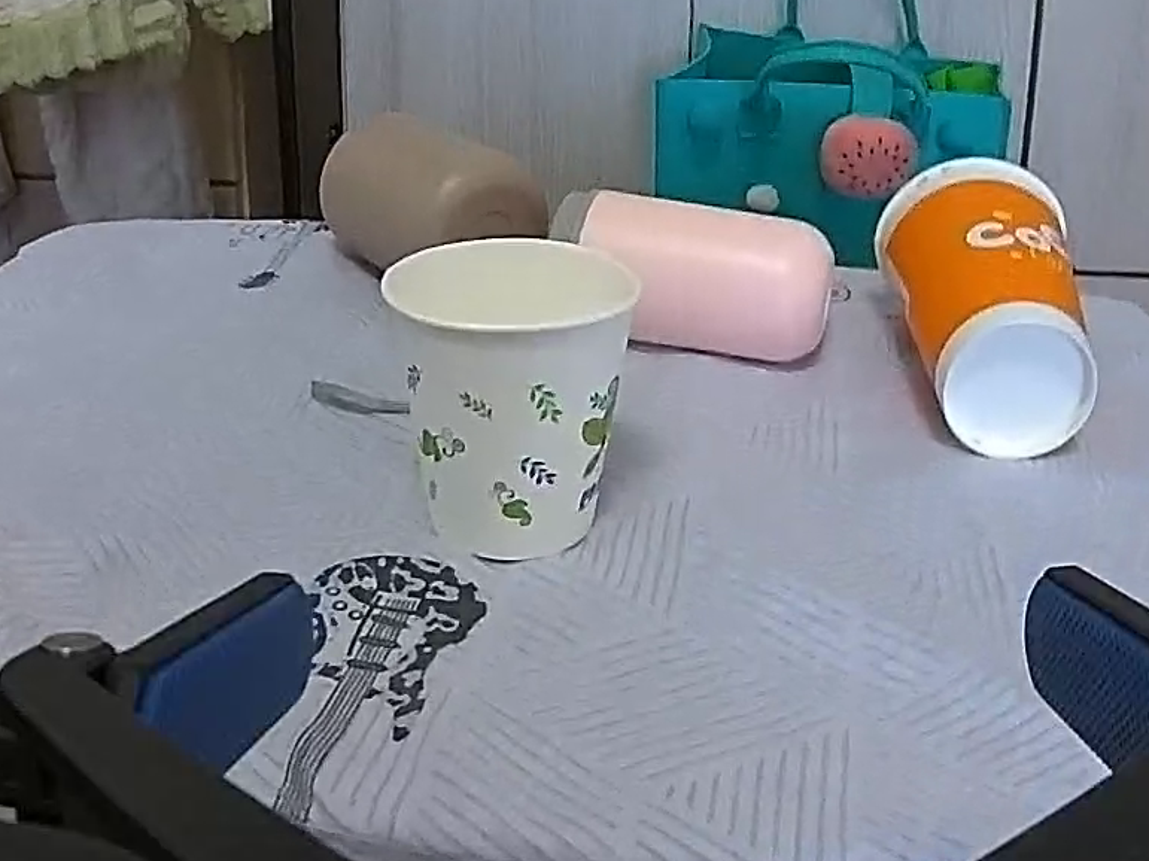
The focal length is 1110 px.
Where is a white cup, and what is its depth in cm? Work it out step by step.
Location: (537, 458)
Edges: (511, 239), (511, 559)
Span in pixels = 559 - 239 = 320 px
Real span ≈ 9.7 cm
Distance = focal length * real span / span in pixels = 1110 * 9.7 / 320 = 33.6 cm
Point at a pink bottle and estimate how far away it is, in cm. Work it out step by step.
Location: (727, 283)
Edges: (678, 346), (700, 205)
Span in pixels = sqrt((700 - 678)^2 + (346 - 205)^2) = 143 px
Real span ≈ 5.9 cm
Distance = focal length * real span / span in pixels = 1110 * 5.9 / 143 = 45.8 cm
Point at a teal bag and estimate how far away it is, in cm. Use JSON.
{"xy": [811, 128], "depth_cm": 88.6}
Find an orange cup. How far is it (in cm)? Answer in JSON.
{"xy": [976, 256], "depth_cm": 42.0}
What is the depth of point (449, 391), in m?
0.297
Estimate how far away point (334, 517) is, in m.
0.336
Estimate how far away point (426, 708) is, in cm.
26.2
